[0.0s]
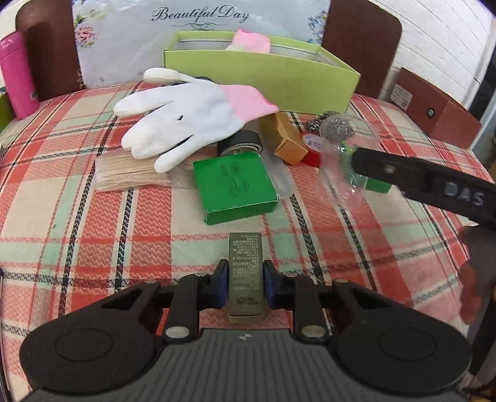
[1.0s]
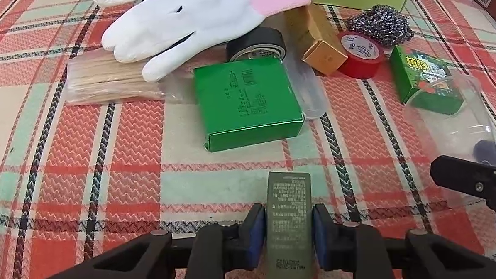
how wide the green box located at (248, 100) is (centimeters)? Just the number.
6.4
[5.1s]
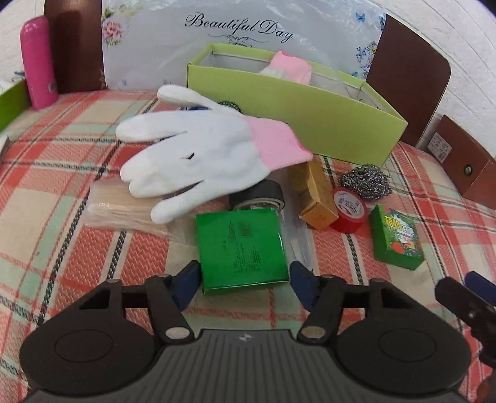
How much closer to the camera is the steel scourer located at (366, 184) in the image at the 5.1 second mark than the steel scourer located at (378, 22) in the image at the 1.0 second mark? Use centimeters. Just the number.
4.8
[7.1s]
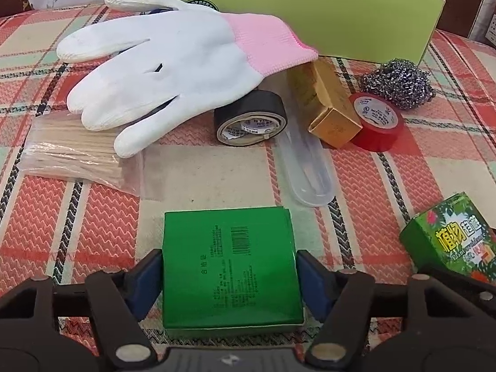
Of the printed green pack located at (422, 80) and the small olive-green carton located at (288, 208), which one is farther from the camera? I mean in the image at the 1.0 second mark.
printed green pack
